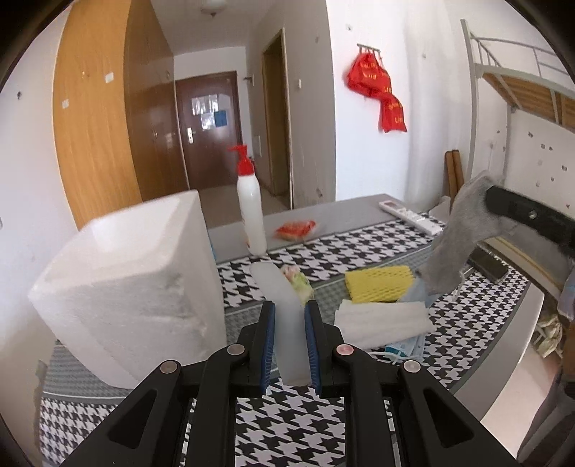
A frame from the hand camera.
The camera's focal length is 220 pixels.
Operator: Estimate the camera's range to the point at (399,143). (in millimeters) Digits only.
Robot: 1436
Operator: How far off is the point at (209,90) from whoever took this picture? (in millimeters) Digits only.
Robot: 2737
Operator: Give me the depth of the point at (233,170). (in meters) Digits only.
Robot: 3.600
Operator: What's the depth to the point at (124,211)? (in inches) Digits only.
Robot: 9.1
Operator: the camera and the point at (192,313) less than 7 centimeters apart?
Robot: no
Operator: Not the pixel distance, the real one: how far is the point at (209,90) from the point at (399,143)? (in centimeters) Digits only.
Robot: 308.2
